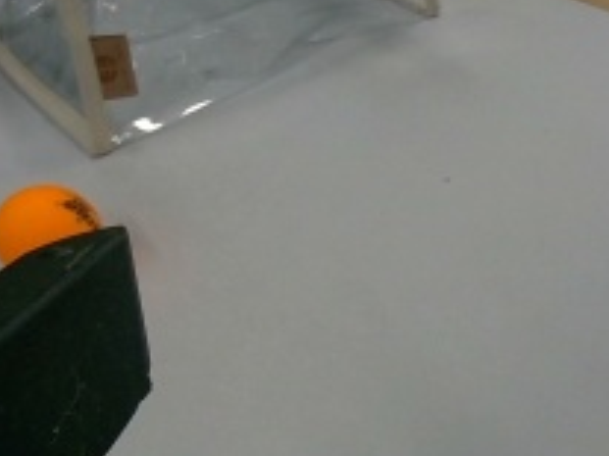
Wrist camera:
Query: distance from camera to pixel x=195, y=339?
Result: Depth: 25.2 cm.
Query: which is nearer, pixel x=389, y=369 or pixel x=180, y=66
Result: Pixel x=389, y=369 is nearer the lens.
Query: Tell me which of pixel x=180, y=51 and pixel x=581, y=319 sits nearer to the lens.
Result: Going with pixel x=581, y=319.
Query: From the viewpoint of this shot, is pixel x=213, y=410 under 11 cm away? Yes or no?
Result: no
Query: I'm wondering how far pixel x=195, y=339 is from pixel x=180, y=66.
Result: Around 22.6 cm, point to point.
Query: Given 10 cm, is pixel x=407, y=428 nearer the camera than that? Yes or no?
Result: no
